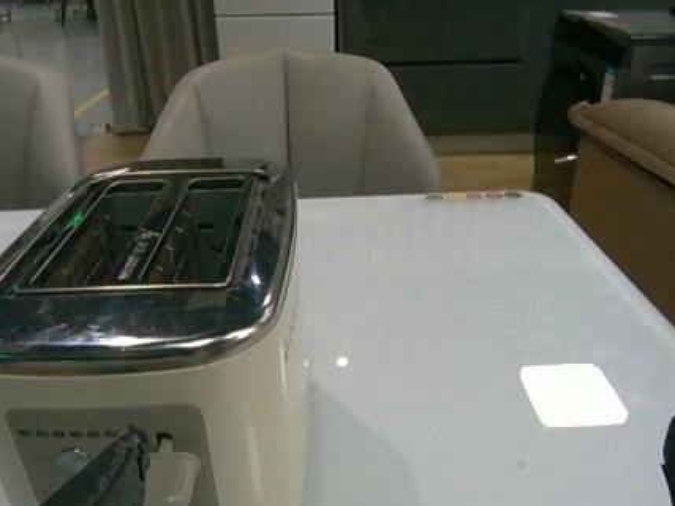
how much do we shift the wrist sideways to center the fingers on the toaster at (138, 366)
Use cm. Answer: 8.6 centimetres left
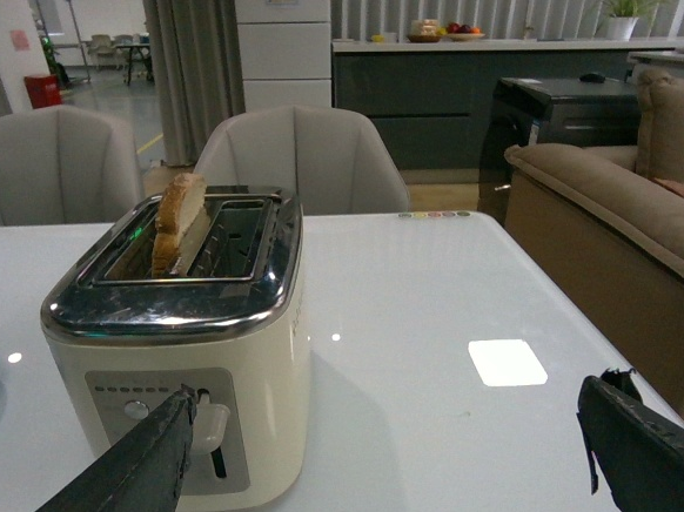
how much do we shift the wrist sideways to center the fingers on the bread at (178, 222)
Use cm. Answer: 11.7 centimetres left
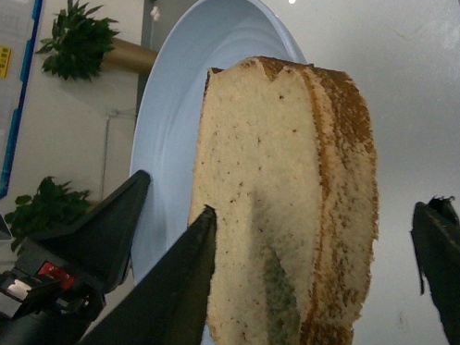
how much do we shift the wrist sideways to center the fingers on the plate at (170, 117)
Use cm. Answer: 7.9 centimetres left
